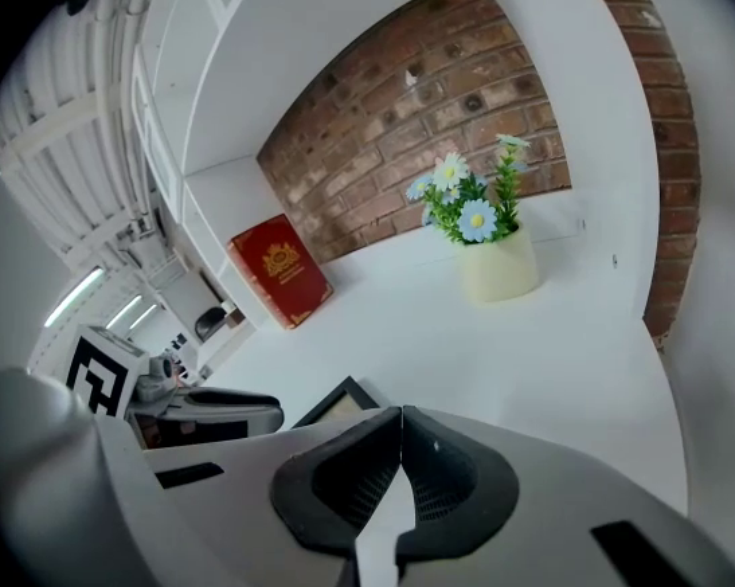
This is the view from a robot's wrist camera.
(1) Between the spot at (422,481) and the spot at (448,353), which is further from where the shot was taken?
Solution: The spot at (448,353)
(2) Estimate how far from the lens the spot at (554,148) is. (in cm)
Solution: 23.2 cm
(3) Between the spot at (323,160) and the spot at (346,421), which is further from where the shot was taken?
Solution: The spot at (323,160)
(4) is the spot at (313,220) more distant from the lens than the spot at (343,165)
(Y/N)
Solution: Y
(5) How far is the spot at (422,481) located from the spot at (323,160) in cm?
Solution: 67.4 cm
